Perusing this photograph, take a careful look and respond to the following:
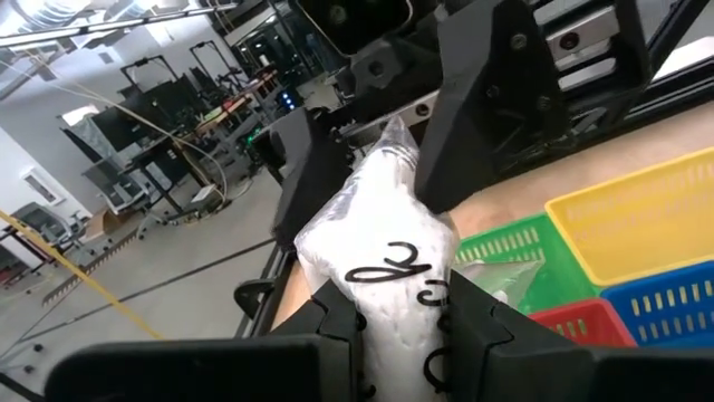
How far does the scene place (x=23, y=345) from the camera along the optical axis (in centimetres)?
352.7

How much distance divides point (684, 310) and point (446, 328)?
0.844 ft

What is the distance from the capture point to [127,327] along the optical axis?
2.806m

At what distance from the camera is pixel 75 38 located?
4.346 metres

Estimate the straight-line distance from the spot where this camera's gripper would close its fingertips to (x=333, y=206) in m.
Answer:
0.026

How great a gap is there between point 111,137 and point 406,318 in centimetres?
472.8

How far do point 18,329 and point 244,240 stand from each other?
9.558 ft

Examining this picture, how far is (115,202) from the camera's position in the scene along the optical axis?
4.472 metres

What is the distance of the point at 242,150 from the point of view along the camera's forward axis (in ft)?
14.621

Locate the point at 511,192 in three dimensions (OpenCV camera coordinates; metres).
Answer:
(0.198, -0.016, 0.471)

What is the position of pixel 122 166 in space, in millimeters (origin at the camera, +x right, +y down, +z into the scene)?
(-2726, -431, 4108)

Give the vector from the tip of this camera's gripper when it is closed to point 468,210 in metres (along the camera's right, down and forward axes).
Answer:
(0.135, -0.011, 0.376)

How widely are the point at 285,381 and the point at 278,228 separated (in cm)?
9.2

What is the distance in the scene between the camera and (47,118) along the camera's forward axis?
4.437 metres

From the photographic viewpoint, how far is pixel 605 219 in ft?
1.094

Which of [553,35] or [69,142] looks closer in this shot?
[553,35]

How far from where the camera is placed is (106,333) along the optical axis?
9.526 ft

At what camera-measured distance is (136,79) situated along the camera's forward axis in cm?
448.0

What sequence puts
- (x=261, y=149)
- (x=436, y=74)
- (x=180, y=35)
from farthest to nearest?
(x=180, y=35) → (x=261, y=149) → (x=436, y=74)

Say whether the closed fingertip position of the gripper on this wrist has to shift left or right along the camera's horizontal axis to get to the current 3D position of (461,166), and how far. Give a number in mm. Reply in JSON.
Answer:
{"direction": "right", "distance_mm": 20}

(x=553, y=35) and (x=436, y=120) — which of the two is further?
(x=553, y=35)

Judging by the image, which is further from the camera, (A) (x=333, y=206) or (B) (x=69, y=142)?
(B) (x=69, y=142)

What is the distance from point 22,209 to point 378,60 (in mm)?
6100

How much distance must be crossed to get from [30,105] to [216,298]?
397.7 centimetres

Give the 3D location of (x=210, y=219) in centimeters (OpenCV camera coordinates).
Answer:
(-165.7, 16.4, 399.3)

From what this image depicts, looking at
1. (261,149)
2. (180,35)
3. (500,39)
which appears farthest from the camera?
(180,35)

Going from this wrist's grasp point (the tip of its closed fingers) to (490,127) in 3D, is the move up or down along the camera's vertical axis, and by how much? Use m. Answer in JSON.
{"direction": "up", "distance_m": 0.045}
